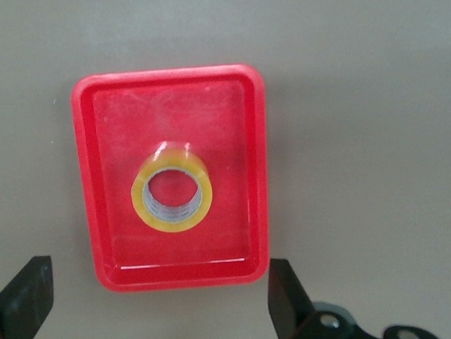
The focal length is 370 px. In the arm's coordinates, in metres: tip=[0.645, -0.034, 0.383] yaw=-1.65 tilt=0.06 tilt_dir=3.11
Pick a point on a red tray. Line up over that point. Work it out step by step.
Red tray: pixel (189, 123)
Going straight down, the gripper lands at: (178, 128)
Offset right in the picture ≈ 0.017 m
Offset up in the picture ≈ 0.008 m
Picture right, in the arm's axes = (cos(yaw), sin(yaw)) = (cos(-1.65), sin(-1.65)) = (-0.079, -0.997)
Picture up, in the arm's axes = (-sin(yaw), cos(yaw)) = (0.997, -0.079)
Move = offset right × picture right + offset up × picture up = 0.017 × (-0.079, -0.997) + 0.008 × (0.997, -0.079) = (0.007, -0.018) m
New position = tip + move = (0.645, -0.034) + (0.007, -0.018) = (0.652, -0.052) m
Length of the move = √(0.007² + (-0.018)²) = 0.019 m
Lined up before moving (within 0.02 m)? 0.019 < 0.02, so yes
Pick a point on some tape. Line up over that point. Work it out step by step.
Tape: pixel (168, 218)
Going straight down, the gripper lands at: (178, 128)
Offset right in the picture ≈ -0.015 m
Offset up in the picture ≈ -0.125 m
Picture right, in the arm's axes = (cos(yaw), sin(yaw)) = (cos(-1.65), sin(-1.65)) = (-0.079, -0.997)
Picture up, in the arm's axes = (-sin(yaw), cos(yaw)) = (0.997, -0.079)
Move = offset right × picture right + offset up × picture up = -0.015 × (-0.079, -0.997) + (-0.125) × (0.997, -0.079) = (-0.123, 0.025) m
New position = tip + move = (0.645, -0.034) + (-0.123, 0.025) = (0.522, -0.009) m
Length of the move = √((-0.123)² + 0.025²) = 0.126 m
Lined up before moving (within 0.02 m)? 0.126 ≥ 0.02, so no
